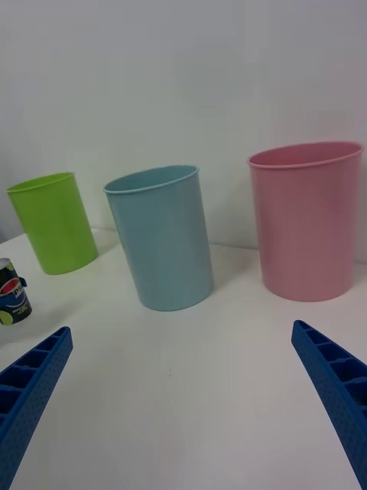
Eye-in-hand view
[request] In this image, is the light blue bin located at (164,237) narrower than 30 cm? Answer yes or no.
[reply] yes
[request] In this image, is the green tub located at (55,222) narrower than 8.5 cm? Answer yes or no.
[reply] no
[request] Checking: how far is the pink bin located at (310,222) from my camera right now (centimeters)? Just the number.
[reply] 39.0
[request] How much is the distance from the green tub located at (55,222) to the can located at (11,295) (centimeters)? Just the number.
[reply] 20.0
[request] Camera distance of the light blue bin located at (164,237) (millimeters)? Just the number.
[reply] 452
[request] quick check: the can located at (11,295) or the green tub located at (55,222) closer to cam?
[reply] can
